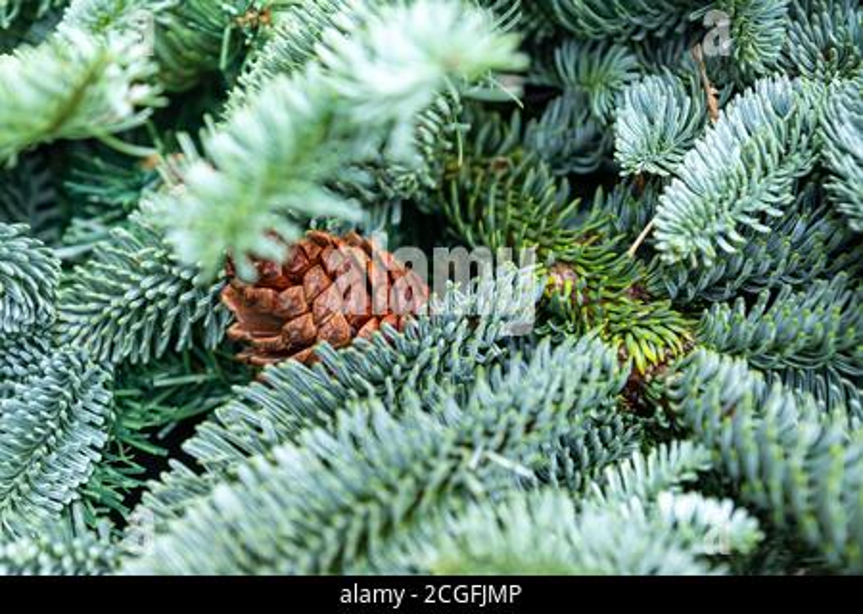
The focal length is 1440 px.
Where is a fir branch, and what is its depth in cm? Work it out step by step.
Pixel: (344, 382)
Edge pixels: (144, 494), (536, 290)
Span in pixels = √((536 − 144)² + (494 − 290)²) = 442 px
True span ≈ 12.9 cm
Depth = focal length × true span / span in pixels = 1440 × 12.9 / 442 = 42.0 cm
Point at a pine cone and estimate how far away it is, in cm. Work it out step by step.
Pixel: (321, 298)
Edge pixels: (229, 329), (417, 275)
Span in pixels = √((417 − 229)² + (329 − 275)²) = 196 px
True span ≈ 6.0 cm
Depth = focal length × true span / span in pixels = 1440 × 6.0 / 196 = 44.1 cm
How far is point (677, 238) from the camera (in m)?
0.419
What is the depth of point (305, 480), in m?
0.369
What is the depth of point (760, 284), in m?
0.444
